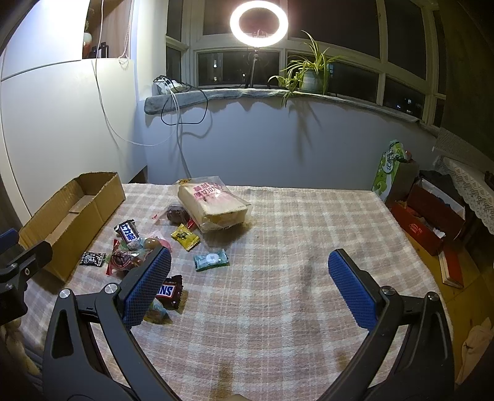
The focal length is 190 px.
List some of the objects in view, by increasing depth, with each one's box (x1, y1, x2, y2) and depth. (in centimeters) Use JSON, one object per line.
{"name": "brown candy bar", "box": [155, 275, 183, 309], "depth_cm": 18.6}
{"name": "red plastic snack package", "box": [106, 239, 150, 276], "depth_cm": 19.8}
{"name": "blue wrapped candy", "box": [194, 249, 229, 272], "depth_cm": 25.2}
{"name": "brown candy bar", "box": [114, 220, 140, 250], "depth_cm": 26.8}
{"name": "packaged bread loaf", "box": [177, 177, 251, 233], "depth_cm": 27.4}
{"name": "yellow wrapped candy", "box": [171, 224, 200, 251], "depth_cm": 27.9}
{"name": "green potted plant", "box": [268, 31, 341, 106], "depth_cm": 60.9}
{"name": "cardboard box", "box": [373, 160, 419, 205], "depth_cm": 67.7}

